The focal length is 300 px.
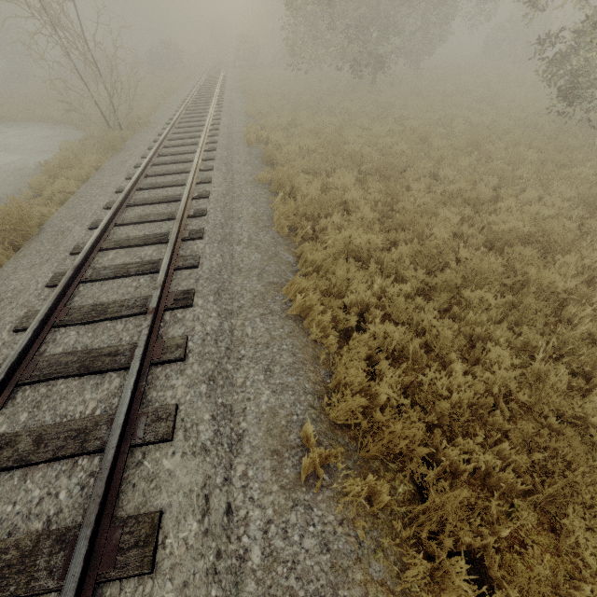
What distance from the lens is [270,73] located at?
29.8m

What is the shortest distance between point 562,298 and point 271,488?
5401mm

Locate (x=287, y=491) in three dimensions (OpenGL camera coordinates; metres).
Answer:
(-0.10, -1.78, -2.75)

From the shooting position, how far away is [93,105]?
19953mm

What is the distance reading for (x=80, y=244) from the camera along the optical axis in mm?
5887

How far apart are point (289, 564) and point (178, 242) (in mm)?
5114

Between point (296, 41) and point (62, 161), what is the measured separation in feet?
53.7

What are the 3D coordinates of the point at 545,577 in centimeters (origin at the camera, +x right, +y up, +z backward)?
(215, -244, -260)

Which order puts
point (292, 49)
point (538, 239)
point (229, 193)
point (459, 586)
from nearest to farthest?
1. point (459, 586)
2. point (538, 239)
3. point (229, 193)
4. point (292, 49)

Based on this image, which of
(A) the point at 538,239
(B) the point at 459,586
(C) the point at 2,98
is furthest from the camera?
(C) the point at 2,98

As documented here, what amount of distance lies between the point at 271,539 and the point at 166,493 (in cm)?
101

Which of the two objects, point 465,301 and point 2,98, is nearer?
point 465,301

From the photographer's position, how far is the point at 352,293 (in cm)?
536

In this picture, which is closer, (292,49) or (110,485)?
(110,485)

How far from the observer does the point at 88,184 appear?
911 cm

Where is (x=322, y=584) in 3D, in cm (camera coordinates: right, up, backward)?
(18, -219, -229)

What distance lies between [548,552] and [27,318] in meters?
6.80

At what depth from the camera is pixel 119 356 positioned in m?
3.76

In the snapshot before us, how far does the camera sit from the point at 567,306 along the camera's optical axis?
16.0 feet

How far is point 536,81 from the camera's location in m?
19.5

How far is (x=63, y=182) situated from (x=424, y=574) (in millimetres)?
12201

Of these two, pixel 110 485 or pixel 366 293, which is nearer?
pixel 110 485

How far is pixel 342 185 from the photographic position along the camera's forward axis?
26.9 ft
